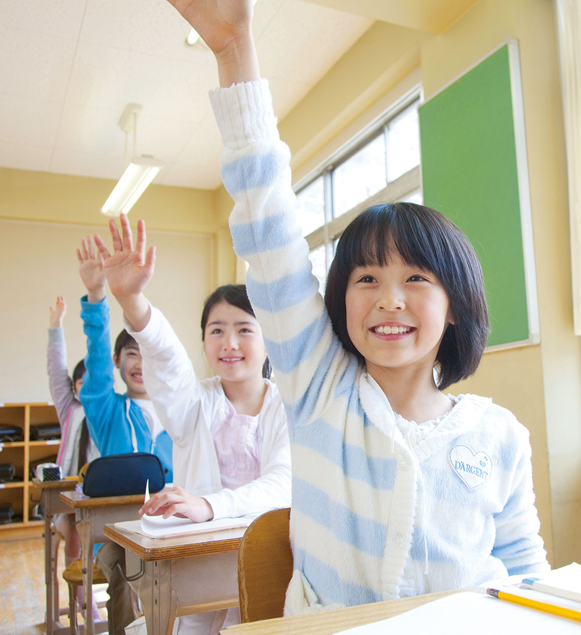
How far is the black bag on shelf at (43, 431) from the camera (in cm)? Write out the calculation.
Endpoints: (29, 433), (60, 431)
Actual size ≈ 29.7 cm
Size in the image = √((60 − 29)² + (433 − 431)²) = 31 px
Focal length ≈ 610 px
Distance from the camera = focal length × actual size ÷ size in the image = 610 × 29.7 ÷ 31 = 584.4 cm
